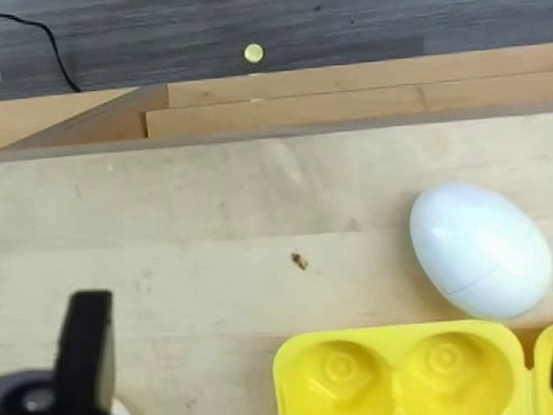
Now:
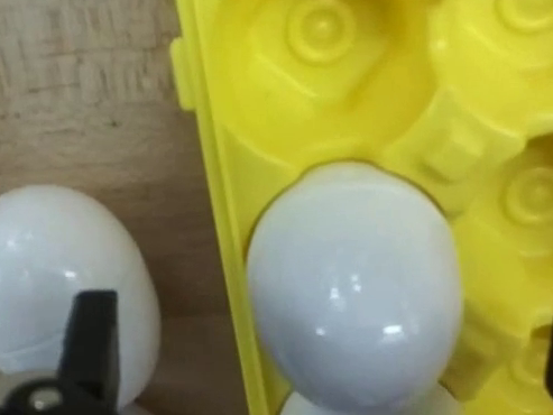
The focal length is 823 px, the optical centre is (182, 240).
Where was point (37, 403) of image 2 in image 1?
on the gripper
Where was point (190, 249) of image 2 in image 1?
out of view
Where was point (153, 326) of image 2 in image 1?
out of view
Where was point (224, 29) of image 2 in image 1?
out of view
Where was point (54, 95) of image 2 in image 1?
out of view
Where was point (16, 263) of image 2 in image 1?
out of view
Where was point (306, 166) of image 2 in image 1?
out of view
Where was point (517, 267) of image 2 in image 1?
out of view
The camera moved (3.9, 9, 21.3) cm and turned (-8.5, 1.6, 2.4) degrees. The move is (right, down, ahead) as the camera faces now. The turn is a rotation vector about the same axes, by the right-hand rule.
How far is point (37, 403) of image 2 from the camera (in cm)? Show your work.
Match in image 1: it moves with the camera, so can't triangulate
Depth by eye ≈ 11.4 cm
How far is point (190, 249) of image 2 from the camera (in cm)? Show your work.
Match in image 1: out of view, so can't triangulate
Depth by eye ≈ 21.9 cm
